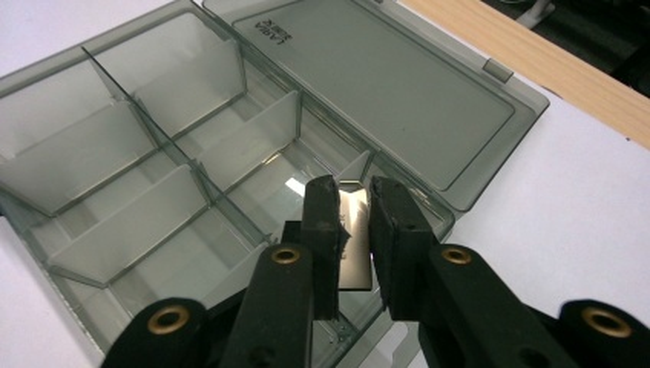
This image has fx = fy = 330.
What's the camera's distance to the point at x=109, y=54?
The point at x=109, y=54 sits about 17.9 centimetres away.
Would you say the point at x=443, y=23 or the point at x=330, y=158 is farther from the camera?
The point at x=443, y=23.
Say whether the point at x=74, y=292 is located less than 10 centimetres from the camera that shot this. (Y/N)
N.
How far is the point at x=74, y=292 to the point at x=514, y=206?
Looks like 22.1 centimetres.
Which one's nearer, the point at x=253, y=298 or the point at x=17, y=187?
The point at x=253, y=298 is in front.
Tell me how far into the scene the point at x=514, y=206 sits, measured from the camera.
Looks like 19.6 centimetres.
